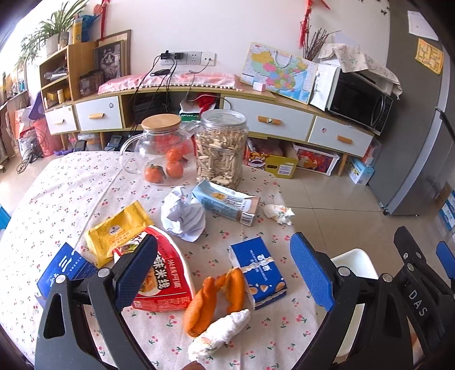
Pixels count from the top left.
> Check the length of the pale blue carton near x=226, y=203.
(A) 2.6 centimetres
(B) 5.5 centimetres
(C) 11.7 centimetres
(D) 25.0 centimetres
(C) 11.7 centimetres
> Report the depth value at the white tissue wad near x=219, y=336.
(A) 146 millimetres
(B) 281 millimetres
(A) 146 millimetres
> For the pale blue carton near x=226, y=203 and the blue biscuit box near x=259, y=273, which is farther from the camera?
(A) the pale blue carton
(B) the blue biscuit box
(A) the pale blue carton
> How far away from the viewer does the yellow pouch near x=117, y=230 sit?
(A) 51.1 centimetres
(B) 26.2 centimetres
(B) 26.2 centimetres
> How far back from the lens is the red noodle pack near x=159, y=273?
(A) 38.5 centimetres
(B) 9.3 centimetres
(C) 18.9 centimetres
(C) 18.9 centimetres
